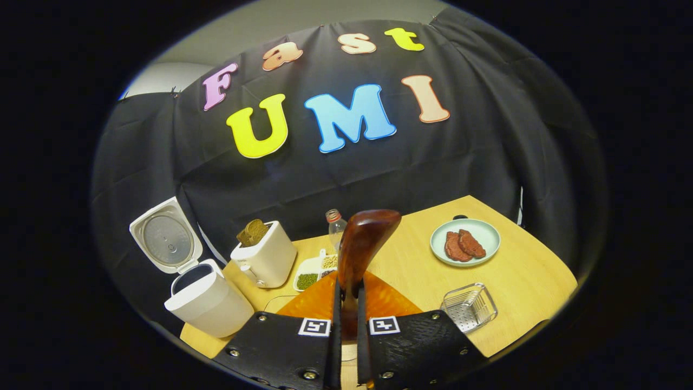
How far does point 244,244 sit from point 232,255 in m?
0.062

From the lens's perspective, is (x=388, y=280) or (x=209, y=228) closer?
(x=388, y=280)

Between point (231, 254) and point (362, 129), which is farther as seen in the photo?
point (362, 129)

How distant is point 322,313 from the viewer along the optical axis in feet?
0.249

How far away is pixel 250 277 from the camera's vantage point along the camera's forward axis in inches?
16.15

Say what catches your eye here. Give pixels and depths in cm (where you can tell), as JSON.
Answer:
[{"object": "wooden table", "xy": [519, 281]}, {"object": "pale plate", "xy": [488, 231], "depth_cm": 36.7}, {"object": "plastic bottle", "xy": [334, 222], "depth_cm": 37.7}, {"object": "dark wooden spoon", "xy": [365, 244], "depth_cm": 8.6}, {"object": "wire chopstick holder", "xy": [470, 306]}, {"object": "rice cooker", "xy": [208, 300]}]

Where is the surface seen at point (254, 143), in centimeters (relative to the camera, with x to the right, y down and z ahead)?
(-44.2, -28.8, 70.6)

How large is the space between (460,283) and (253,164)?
3.068 ft

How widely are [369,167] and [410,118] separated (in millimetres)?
318

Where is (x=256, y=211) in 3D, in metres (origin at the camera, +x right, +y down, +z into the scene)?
(-0.478, 0.084, 0.827)

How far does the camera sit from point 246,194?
794 mm

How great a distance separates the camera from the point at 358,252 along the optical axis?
0.294 ft

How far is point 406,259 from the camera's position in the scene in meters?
0.441

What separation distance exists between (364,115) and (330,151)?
0.238 m

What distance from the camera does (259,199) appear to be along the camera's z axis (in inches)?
31.80

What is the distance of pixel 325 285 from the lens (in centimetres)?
11.1

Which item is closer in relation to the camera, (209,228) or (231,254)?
(231,254)

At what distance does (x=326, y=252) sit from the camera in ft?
1.925
